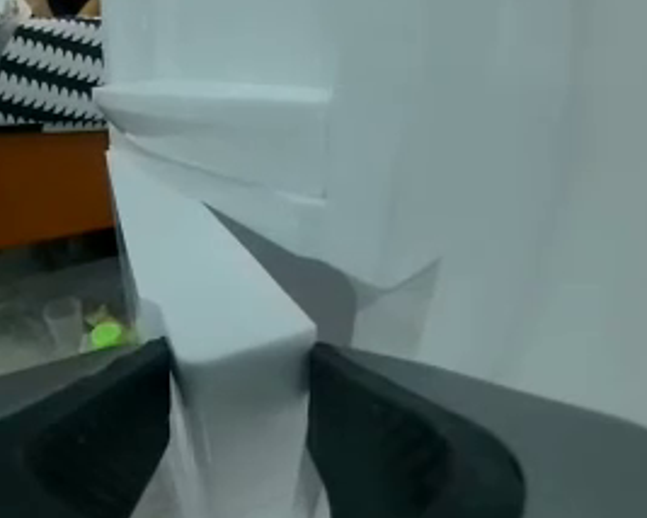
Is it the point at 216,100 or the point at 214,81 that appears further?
the point at 214,81

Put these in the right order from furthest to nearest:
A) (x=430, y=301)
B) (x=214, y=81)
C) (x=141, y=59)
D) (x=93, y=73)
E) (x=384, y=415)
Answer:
1. (x=93, y=73)
2. (x=141, y=59)
3. (x=214, y=81)
4. (x=430, y=301)
5. (x=384, y=415)

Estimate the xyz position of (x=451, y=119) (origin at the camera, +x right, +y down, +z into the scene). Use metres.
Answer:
(0.043, -0.043, 0.112)

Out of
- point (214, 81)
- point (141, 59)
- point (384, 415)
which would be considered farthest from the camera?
point (141, 59)

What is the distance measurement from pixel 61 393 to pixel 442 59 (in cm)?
12.8

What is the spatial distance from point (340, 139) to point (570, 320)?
323 millimetres

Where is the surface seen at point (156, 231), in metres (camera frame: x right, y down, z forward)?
(-0.063, -0.009, 0.130)

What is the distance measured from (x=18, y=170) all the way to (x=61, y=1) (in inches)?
30.69

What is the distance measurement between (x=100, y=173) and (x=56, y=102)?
171mm

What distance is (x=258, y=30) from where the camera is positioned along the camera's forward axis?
0.501 feet

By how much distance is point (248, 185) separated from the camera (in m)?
0.14

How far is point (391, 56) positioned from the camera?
9.2 centimetres

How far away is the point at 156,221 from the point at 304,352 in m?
0.08

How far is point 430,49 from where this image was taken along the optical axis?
0.299 ft

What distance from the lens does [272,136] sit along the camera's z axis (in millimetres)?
123

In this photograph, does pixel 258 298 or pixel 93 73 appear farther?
pixel 93 73

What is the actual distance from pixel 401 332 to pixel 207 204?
0.351 ft

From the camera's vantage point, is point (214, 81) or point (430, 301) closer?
point (430, 301)

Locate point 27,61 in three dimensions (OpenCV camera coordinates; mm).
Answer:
(-461, -294, 397)

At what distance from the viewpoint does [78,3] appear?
31.29 inches

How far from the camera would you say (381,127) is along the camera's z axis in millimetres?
102

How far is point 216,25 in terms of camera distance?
6.81 inches

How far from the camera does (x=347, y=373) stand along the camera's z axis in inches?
3.66
